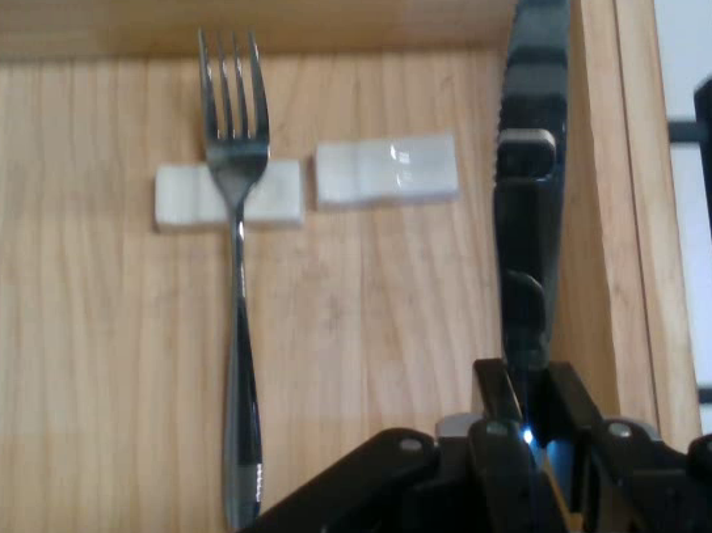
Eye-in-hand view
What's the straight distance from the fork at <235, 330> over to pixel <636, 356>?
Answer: 7.6 inches
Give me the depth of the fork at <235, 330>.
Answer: 15.8 inches
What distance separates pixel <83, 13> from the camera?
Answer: 15.5 inches
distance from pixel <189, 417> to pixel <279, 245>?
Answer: 3.9 inches
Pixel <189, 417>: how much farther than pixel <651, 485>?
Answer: 11.3 inches
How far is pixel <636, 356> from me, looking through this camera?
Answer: 12.4 inches
